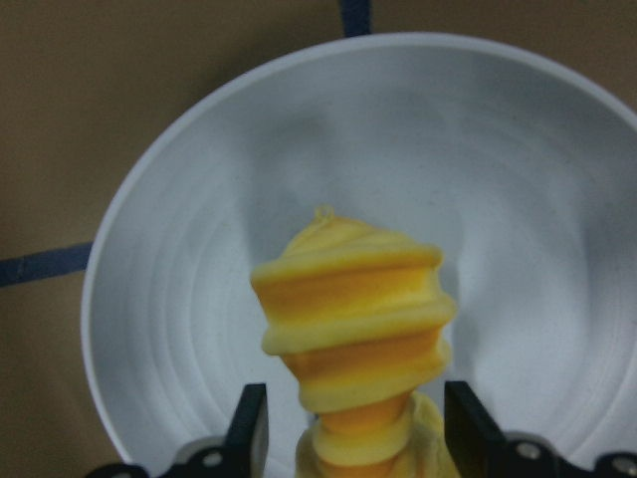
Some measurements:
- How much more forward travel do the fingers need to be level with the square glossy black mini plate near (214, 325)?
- Square glossy black mini plate not visible
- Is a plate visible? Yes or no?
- Yes
